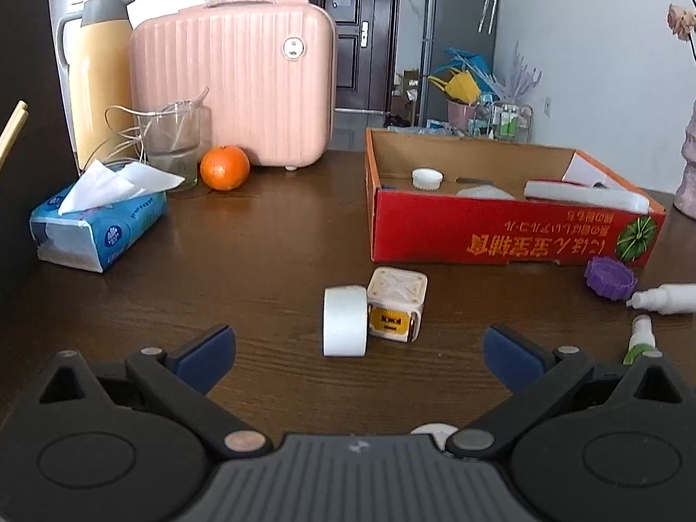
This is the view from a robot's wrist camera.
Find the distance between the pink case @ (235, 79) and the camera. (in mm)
475mm
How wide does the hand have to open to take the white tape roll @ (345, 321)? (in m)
0.027m
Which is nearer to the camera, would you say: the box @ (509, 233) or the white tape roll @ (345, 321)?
the white tape roll
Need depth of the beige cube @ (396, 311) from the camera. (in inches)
10.0in
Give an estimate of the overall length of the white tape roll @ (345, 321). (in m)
0.044m
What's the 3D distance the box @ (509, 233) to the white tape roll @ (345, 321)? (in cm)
18.8cm
